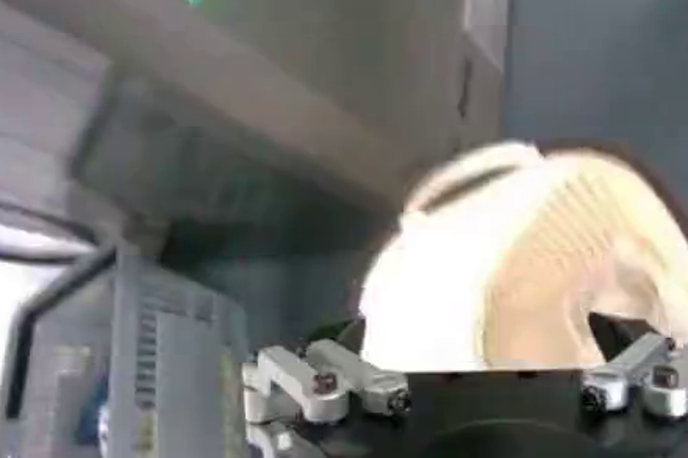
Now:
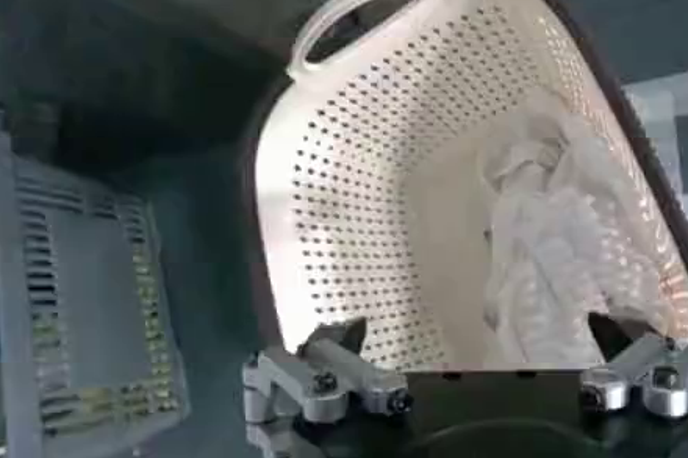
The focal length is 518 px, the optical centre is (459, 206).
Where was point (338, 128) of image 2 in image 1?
[436, 269]
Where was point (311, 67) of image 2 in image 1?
[419, 214]
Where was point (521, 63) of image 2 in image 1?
[614, 219]
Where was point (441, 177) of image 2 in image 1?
[527, 315]
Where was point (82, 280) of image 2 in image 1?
[178, 382]
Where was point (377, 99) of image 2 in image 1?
[475, 244]
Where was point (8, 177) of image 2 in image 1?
[133, 281]
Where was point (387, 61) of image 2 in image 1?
[488, 214]
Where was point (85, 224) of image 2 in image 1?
[187, 326]
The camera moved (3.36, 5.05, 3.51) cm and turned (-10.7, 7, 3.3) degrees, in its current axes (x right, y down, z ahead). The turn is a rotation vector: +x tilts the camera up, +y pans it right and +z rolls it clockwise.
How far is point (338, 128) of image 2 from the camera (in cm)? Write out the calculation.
Same point in image 1: (436, 269)
Lens distortion: small
Corrected for the turn = (436, 269) rotated by (10.7, -7, -3.3) degrees = (373, 175)
Shift in y = 175 - 128 = 47 px
Pixels from centre = 175 - 206 = -31 px
Depth = (focal length * move down - pixels from centre * move ahead) / shift = (518 * 5.05 - (-31) * 3.51) / 47 = (2615.9 - (-108.81)) / 47 = 2724.71 / 47 = 58.0 cm
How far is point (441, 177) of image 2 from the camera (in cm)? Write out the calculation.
Same point in image 1: (527, 315)
Lens distortion: small
Corrected for the turn = (527, 315) rotated by (10.7, -7, -3.3) degrees = (466, 214)
Shift in y = 214 - 177 = 37 px
Pixels from centre = 214 - 206 = 8 px
Depth = (focal length * move down - pixels from centre * move ahead) / shift = (518 * 5.05 - 8 * 3.51) / 37 = (2615.9 - 28.08) / 37 = 2587.82 / 37 = 69.9 cm
